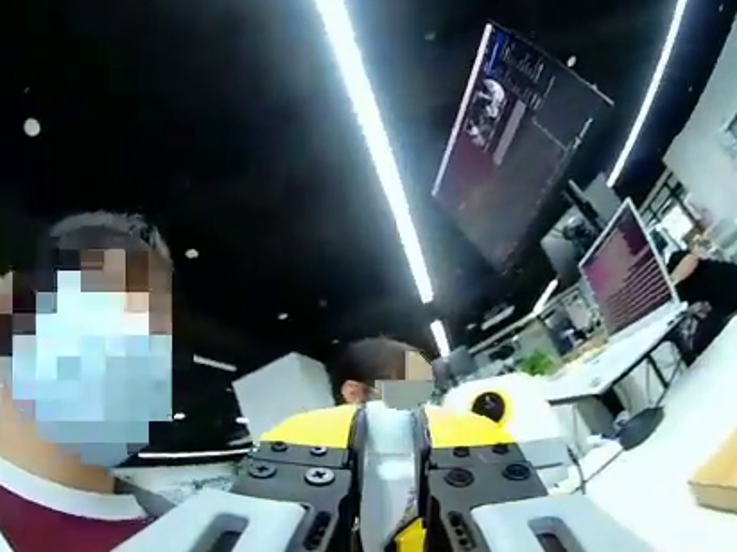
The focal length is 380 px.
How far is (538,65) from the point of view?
2.224 ft

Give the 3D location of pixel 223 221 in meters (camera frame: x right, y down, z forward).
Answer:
(-1.140, -0.407, 2.791)

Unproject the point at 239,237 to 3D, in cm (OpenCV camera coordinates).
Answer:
(-106.7, -30.1, 298.8)

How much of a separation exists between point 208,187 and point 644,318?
102.72 inches

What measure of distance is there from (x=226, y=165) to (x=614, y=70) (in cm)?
373.9

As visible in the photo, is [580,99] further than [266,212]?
No

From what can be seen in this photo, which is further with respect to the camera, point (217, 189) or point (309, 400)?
point (309, 400)

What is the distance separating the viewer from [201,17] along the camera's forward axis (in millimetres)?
1522

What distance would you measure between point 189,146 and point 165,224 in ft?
2.35

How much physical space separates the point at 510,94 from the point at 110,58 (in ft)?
6.66

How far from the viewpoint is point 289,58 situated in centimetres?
192.2

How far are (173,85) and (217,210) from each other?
42.45 inches

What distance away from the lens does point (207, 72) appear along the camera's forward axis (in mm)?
1807

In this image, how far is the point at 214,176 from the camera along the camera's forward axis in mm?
2423

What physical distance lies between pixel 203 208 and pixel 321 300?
1891 millimetres

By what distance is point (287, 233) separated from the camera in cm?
316.6

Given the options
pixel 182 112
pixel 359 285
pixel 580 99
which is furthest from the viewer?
pixel 359 285

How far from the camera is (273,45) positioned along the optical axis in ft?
5.97

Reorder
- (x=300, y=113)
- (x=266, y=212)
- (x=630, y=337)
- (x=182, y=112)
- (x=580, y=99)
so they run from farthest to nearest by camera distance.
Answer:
(x=266, y=212) > (x=300, y=113) > (x=182, y=112) > (x=630, y=337) > (x=580, y=99)

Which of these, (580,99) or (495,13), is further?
(495,13)

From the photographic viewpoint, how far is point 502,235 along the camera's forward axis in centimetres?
101.6

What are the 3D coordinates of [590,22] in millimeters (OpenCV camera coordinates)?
(1916, -2155, 2301)

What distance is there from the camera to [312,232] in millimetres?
3252
